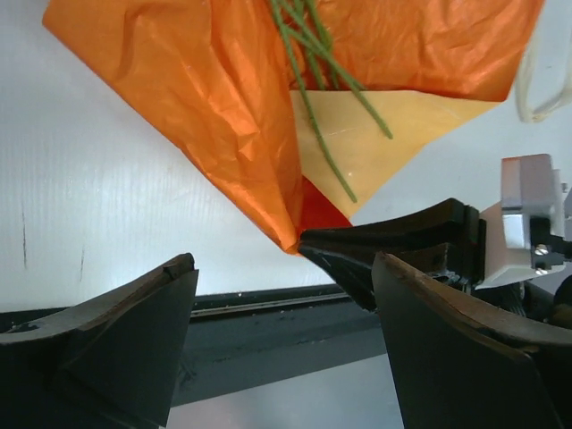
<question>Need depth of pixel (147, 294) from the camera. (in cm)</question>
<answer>About 9.8 cm from the camera.</answer>
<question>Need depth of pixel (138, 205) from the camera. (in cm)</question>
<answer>About 30.5 cm from the camera.</answer>
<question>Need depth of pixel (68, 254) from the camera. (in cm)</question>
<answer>About 29.5 cm from the camera.</answer>
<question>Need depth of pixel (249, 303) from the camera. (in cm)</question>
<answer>About 41.7 cm from the camera.</answer>
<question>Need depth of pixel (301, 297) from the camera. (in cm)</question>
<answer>About 45.6 cm from the camera.</answer>
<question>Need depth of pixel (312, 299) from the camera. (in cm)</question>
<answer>About 46.9 cm from the camera.</answer>
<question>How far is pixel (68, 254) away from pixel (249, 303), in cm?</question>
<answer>Around 19.9 cm, point to point.</answer>
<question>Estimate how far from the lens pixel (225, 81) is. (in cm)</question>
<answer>Approximately 22.6 cm.</answer>
